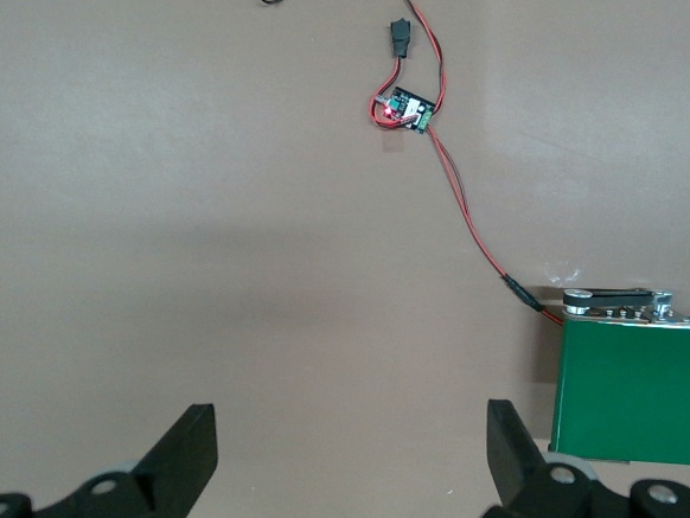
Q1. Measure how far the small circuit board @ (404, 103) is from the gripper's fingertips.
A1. 40 cm

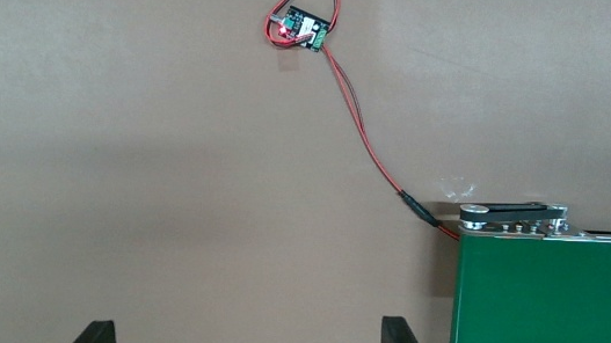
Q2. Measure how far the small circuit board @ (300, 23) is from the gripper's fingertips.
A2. 39 cm

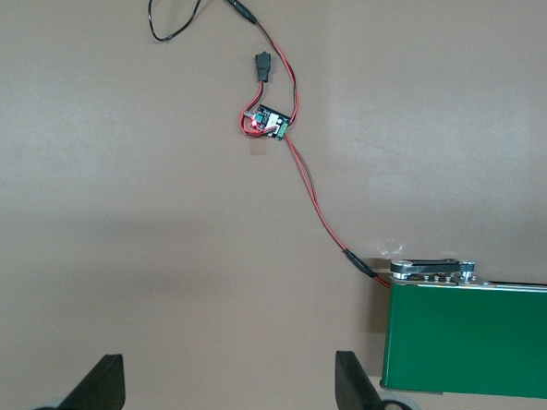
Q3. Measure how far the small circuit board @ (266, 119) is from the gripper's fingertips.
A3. 40 cm

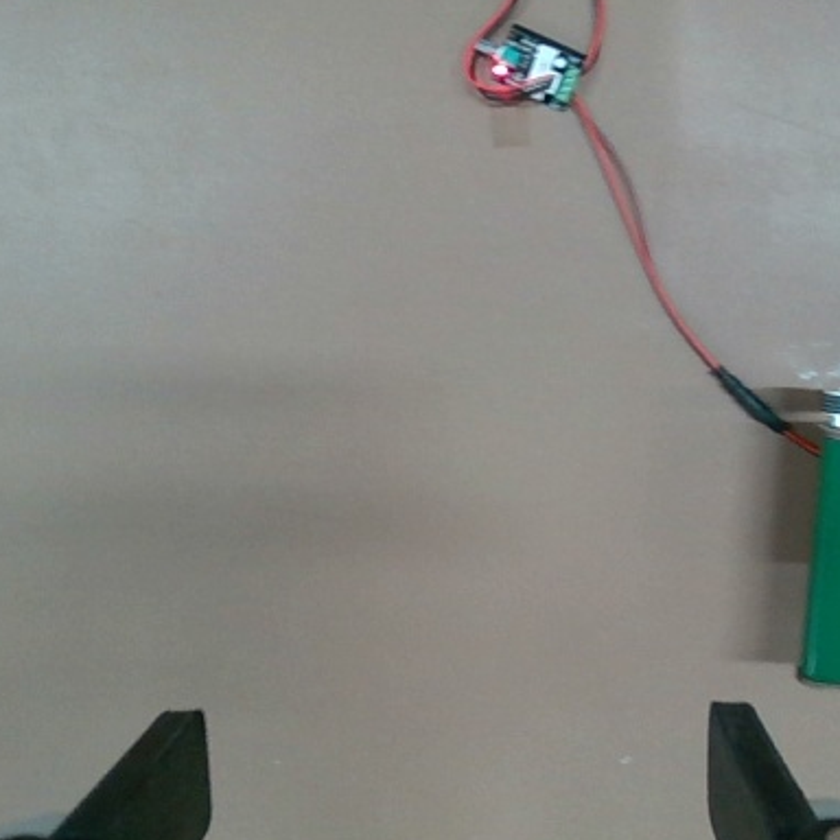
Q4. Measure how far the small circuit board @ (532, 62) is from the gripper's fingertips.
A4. 43 cm

